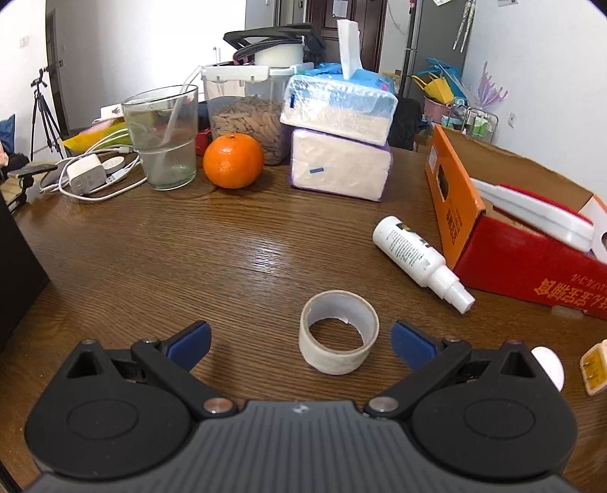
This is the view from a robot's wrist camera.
Operator: How far away from the viewer does the table at [189, 258] sit?
Robot: 219 millimetres
Operator: Estimate depth: the tape roll at [339, 332].
Robot: 179 millimetres
Operator: Is point [344, 306] at a shallower depth than point [233, 85]? (yes/no)
Robot: Yes
Operator: What's the camera depth reading for point [116, 106]?
Robot: 329 millimetres
Operator: Does point [357, 16] appear closer to the camera than point [301, 115] in this picture? (yes/no)
Robot: No
Operator: Would point [385, 396] be more than 100 millimetres from the camera in this shot? (yes/no)
Robot: No
